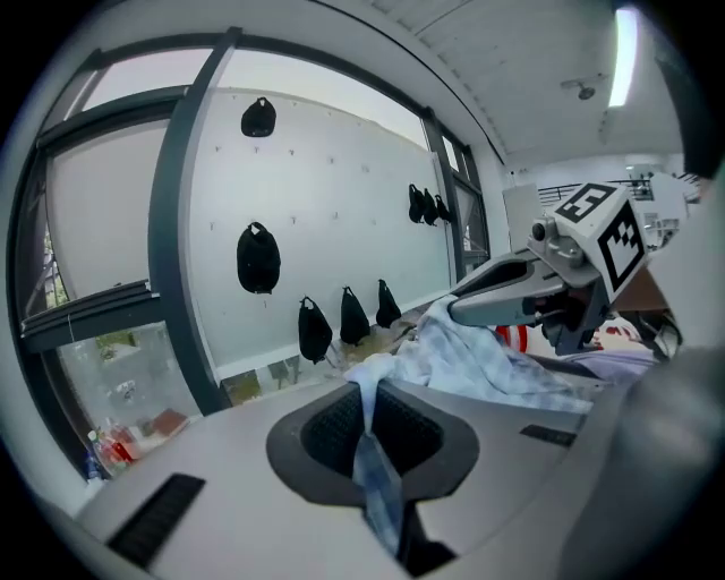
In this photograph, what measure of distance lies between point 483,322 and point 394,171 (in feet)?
3.612

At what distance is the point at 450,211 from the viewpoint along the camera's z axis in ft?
4.048

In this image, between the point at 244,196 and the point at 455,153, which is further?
the point at 455,153

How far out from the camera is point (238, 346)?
20.19 inches

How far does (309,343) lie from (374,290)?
404 millimetres

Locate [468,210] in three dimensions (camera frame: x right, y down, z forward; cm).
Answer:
(108.8, -86.6, 157.9)

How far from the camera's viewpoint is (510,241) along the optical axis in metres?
1.548

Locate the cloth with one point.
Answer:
(373, 465)

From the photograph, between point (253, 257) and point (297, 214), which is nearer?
point (253, 257)

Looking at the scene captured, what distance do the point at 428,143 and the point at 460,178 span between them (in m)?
0.436

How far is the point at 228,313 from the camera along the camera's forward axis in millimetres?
494

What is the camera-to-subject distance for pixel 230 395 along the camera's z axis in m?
0.492

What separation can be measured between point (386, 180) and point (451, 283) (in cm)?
94.0

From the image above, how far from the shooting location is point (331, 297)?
2.383ft

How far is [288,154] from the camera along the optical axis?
22.52 inches

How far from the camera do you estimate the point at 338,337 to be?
2.466ft

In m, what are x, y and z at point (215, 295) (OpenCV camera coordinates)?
(-0.506, 0.014, 0.468)

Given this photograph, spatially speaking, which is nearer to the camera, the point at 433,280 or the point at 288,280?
the point at 288,280
